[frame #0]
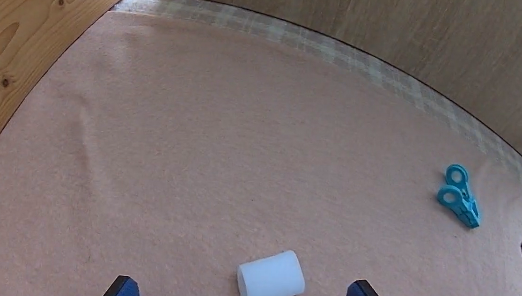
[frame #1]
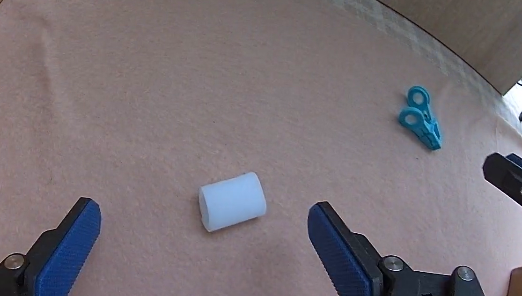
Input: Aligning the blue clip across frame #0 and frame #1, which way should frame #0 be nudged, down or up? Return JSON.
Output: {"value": "up"}
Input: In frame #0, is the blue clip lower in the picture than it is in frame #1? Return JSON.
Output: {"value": "yes"}
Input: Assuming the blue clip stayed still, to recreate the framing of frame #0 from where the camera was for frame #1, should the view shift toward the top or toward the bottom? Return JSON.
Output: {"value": "toward the top"}
